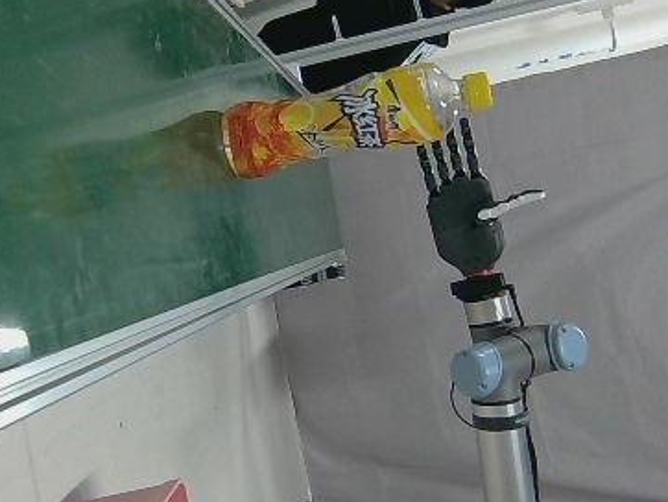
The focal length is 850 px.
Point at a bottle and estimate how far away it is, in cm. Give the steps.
Position in the image: (412, 102)
Opposite edges: (350, 84), (363, 147)
Size in pixels = sqrt((363 - 350)^2 + (147 - 84)^2) = 64 px
Actual size ≈ 5.5 cm
Distance = focal length * actual size / size in pixels = 850 * 5.5 / 64 = 73.0 cm
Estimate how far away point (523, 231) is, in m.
1.651
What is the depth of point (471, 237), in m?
1.379
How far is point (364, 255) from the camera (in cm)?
171.4
